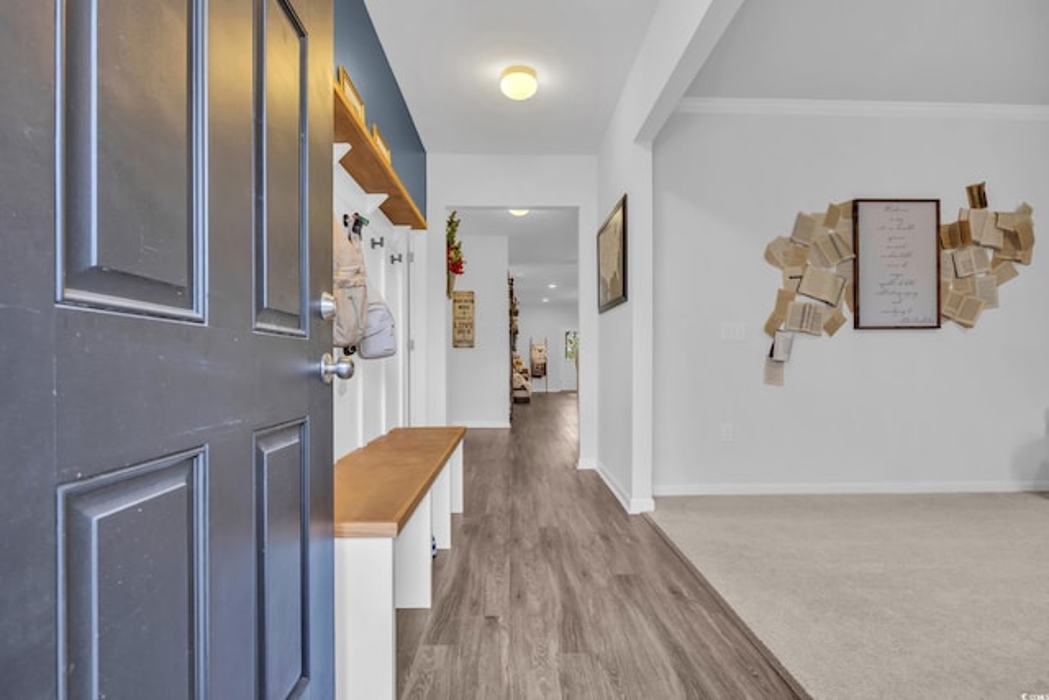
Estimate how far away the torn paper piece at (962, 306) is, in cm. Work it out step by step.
Edges: (942, 298), (982, 310)
Real size ≈ 26.4 cm
Size in the image = √((982 − 942)² + (310 − 298)²) = 42 px
Focal length ≈ 540 px
Distance from the camera = focal length × real size ÷ size in the image = 540 × 26.4 ÷ 42 = 339.4 cm
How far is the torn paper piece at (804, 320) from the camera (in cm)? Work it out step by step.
Edges: (785, 318), (824, 318)
Real size ≈ 23.7 cm
Size in the image = 824 − 785 = 39 px
Distance from the camera = focal length × real size ÷ size in the image = 540 × 23.7 ÷ 39 = 328.2 cm
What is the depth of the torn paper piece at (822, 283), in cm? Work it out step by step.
Edges: (801, 278), (844, 293)
Real size ≈ 28.2 cm
Size in the image = √((844 − 801)² + (293 − 278)²) = 46 px
Distance from the camera = focal length × real size ÷ size in the image = 540 × 28.2 ÷ 46 = 331.0 cm
